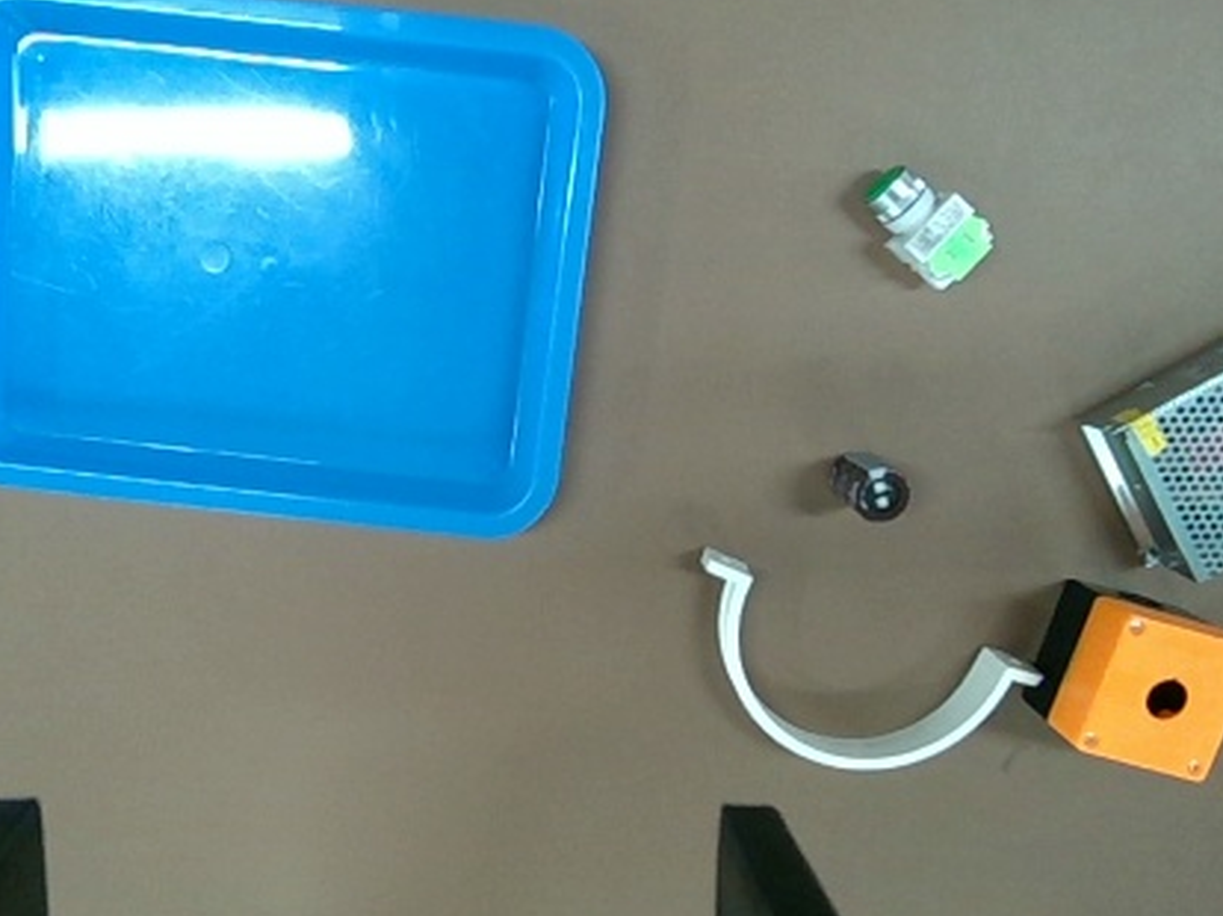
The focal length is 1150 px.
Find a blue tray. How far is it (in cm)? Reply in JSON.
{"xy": [270, 240], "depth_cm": 61.5}
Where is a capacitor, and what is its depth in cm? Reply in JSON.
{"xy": [867, 483], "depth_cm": 58.2}
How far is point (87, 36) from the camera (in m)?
0.594
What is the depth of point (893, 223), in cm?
58.5
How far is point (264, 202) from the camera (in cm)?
61.1
